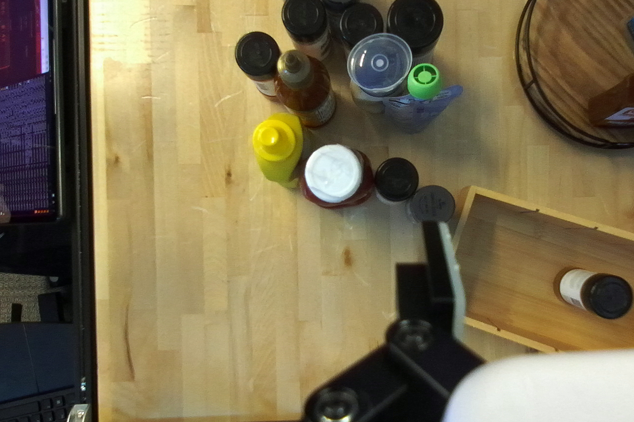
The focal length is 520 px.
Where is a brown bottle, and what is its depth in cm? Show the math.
Position in the image: (302, 82)
Edges: (286, 106), (325, 68)
Size in pixels = sqrt((325 - 286)^2 + (106 - 68)^2) = 54 px
Actual size: about 5.4 cm
Distance = focal length * actual size / size in pixels = 520 * 5.4 / 54 = 52.0 cm
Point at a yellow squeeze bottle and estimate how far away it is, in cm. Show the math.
Position in the image: (279, 132)
Edges: (272, 180), (281, 113)
Size in pixels = sqrt((281 - 272)^2 + (180 - 113)^2) = 68 px
Actual size: about 6.8 cm
Distance = focal length * actual size / size in pixels = 520 * 6.8 / 68 = 52.0 cm
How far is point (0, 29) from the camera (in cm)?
65.1
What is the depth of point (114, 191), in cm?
61.9
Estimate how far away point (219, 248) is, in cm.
62.3
